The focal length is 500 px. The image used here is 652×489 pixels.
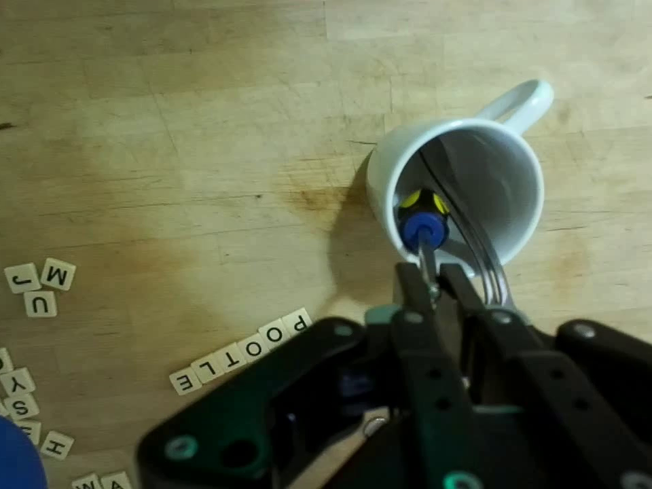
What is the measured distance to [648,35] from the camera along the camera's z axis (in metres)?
0.33

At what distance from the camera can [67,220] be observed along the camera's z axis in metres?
0.33

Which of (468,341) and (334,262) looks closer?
(468,341)

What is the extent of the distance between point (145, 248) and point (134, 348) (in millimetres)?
76

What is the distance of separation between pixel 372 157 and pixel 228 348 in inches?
6.84

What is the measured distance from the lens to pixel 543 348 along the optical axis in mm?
110

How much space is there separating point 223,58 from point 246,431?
0.27 metres

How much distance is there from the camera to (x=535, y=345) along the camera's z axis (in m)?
0.11

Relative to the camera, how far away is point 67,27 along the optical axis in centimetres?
30.2

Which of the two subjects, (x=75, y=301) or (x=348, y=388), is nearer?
(x=348, y=388)

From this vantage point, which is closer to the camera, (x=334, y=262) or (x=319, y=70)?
(x=319, y=70)

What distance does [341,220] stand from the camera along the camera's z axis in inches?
13.67

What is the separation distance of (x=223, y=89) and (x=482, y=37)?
0.17 meters

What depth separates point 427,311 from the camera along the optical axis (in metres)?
0.13

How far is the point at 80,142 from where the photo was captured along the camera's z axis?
1.051 ft

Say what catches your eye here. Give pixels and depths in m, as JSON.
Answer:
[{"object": "screwdriver", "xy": [423, 229], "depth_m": 0.243}]

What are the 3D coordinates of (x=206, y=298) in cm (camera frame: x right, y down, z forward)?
(-8.5, 3.8, 35.6)

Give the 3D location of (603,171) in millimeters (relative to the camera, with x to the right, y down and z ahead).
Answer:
(197, -52, 351)
